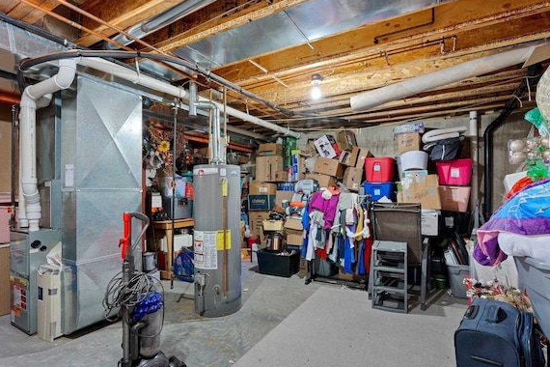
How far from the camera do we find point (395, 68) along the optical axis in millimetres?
2978

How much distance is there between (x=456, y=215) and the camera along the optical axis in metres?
4.09

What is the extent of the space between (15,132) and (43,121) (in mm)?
641

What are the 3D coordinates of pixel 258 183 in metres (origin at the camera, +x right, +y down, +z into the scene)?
(-0.36, 0.00, 6.04)

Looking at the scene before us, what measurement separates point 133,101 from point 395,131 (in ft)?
12.4

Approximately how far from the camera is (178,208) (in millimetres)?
4639

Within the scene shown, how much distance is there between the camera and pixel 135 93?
10.2ft

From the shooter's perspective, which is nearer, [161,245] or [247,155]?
[161,245]

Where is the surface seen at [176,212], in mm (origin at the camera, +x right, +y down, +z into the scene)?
(-1609, 485, 4570)

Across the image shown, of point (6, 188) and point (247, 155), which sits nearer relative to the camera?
point (6, 188)

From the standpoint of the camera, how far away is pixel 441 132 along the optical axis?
4.09 m

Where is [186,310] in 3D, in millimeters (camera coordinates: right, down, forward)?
(-991, 1431, 3119)

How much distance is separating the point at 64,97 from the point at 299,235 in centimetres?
350

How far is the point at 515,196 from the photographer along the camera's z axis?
1.11 m

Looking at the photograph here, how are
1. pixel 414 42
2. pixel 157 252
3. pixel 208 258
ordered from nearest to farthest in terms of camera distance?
pixel 414 42 < pixel 208 258 < pixel 157 252

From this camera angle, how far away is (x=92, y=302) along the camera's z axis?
2.68 metres

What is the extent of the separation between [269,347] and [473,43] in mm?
3219

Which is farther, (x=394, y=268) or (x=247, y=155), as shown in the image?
(x=247, y=155)

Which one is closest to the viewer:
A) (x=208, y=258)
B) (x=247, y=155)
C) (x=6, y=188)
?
(x=208, y=258)

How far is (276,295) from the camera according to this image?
3577 mm

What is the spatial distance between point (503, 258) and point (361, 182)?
382 cm

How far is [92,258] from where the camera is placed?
2.71 metres

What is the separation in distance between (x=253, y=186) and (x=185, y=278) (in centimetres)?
249
